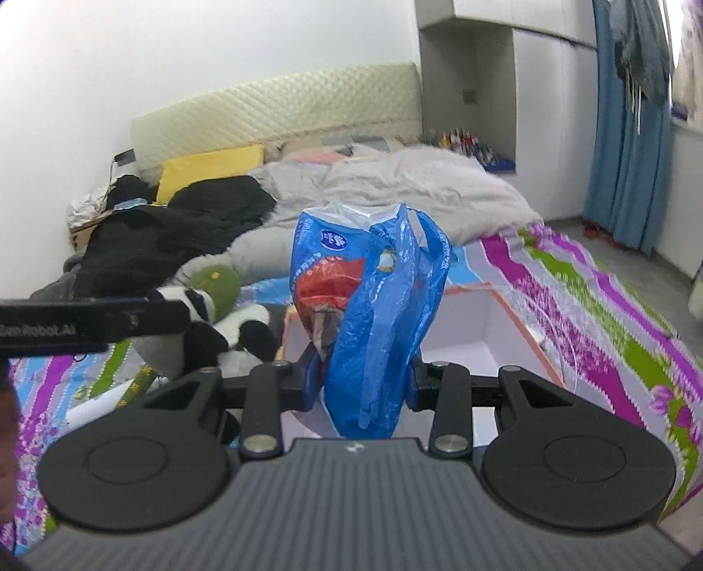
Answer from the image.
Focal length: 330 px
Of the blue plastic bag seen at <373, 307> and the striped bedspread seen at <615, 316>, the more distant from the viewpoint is the striped bedspread.
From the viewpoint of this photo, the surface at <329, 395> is 12.7 centimetres away.
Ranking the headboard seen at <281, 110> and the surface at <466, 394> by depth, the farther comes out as the headboard seen at <281, 110>.
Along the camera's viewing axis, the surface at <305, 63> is 166.2 centimetres out.
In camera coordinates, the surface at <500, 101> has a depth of 162.6 centimetres.
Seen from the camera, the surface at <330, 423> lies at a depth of 12.8 centimetres.
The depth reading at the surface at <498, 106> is 166.4 centimetres.
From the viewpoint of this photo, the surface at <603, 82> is 138.5 centimetres away.
